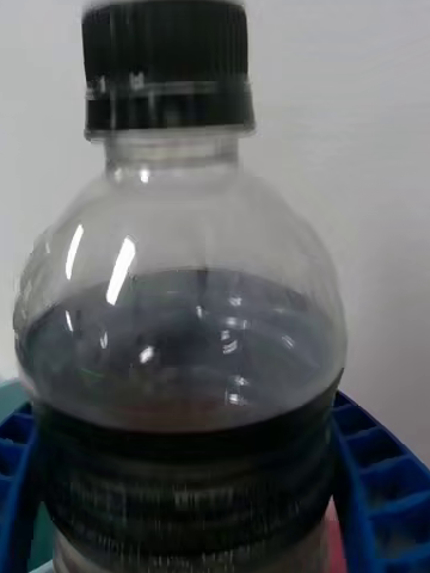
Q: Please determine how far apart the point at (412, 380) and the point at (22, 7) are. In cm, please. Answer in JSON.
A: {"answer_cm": 28.8}
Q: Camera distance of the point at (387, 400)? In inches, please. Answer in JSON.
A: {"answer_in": 8.6}
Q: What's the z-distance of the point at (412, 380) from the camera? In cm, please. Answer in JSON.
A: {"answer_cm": 20.3}
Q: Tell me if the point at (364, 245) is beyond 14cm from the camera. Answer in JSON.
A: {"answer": true}
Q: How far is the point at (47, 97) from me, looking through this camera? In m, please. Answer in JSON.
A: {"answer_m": 0.282}
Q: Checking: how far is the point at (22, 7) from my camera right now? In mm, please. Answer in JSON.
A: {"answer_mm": 259}
